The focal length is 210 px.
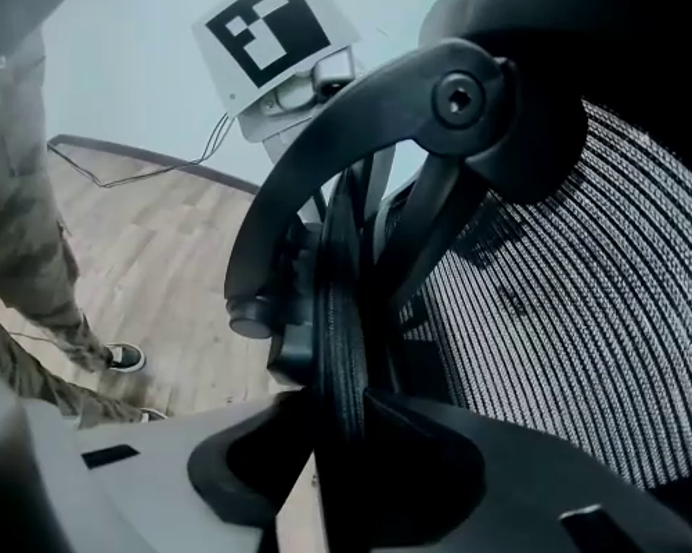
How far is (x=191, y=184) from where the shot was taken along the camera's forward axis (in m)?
1.265

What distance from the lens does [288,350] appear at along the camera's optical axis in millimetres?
102

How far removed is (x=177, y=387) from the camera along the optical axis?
2.002 feet

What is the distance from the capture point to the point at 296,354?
102mm

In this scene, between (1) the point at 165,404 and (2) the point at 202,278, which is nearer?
(1) the point at 165,404

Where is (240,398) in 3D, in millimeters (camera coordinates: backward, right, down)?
(-719, -430, 501)

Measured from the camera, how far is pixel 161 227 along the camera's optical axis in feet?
3.123

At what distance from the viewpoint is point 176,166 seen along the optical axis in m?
1.260

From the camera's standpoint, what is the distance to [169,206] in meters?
1.056

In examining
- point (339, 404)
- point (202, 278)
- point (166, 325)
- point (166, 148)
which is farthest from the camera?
point (166, 148)

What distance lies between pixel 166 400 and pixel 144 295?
0.484 metres

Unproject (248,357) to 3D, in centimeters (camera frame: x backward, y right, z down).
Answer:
(-84.6, -43.7, 36.3)

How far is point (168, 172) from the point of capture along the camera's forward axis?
1.217 meters

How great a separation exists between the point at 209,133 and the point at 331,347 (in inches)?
72.08

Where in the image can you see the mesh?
(584, 304)

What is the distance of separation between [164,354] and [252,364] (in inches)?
15.00

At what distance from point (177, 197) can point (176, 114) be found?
675mm
